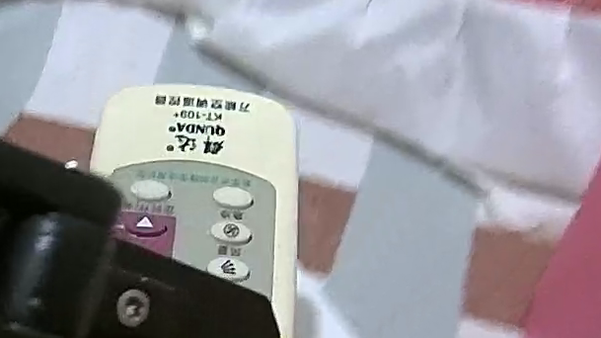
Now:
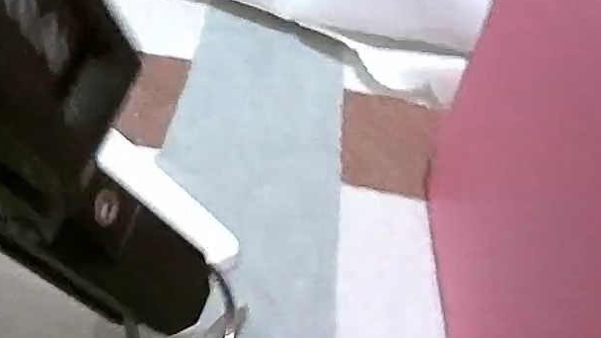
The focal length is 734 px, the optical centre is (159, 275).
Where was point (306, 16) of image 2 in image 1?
[454, 157]
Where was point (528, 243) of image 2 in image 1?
out of view
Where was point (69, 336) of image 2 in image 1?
out of view
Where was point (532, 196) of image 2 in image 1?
out of view
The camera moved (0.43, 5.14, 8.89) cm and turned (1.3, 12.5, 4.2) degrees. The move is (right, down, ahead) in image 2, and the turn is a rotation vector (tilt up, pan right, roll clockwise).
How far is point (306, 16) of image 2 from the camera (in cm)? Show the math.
Match in image 1: (454, 157)
Lens distortion: too large to triangulate
Depth ≈ 30.8 cm
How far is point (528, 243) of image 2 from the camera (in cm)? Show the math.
Match in image 1: out of view, so can't triangulate
Depth ≈ 15.3 cm
